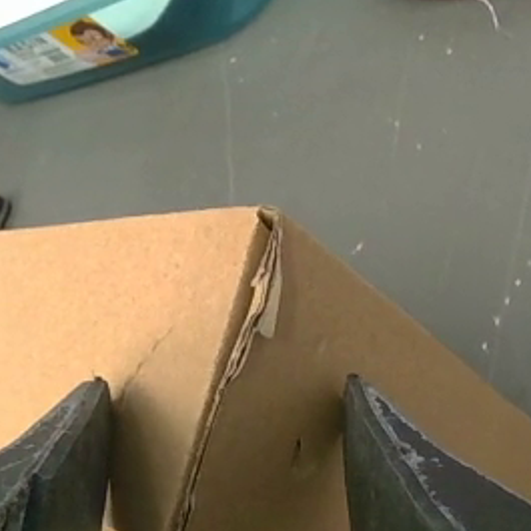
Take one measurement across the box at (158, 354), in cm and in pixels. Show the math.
Physical size ~ 5.5 cm
Edges: (114, 504), (200, 214)
Size in the image = sqrt((200 - 114)**2 + (504 - 214)**2) = 302 px
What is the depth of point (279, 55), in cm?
44.8
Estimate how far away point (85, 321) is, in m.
0.158
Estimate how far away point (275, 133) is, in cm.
42.2
